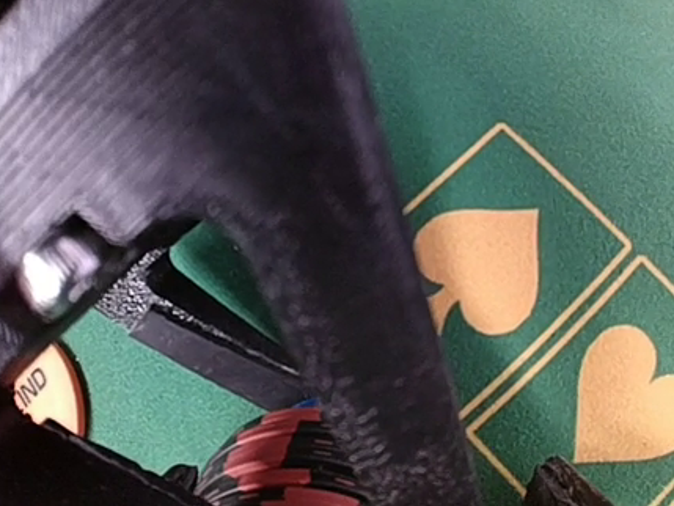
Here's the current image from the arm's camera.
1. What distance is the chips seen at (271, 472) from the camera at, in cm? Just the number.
7.2
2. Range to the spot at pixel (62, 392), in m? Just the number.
0.123
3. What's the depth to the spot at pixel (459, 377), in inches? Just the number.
4.3
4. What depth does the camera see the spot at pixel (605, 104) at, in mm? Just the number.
116
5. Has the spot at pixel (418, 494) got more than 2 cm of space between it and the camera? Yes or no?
yes
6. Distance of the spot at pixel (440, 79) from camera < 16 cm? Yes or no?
yes
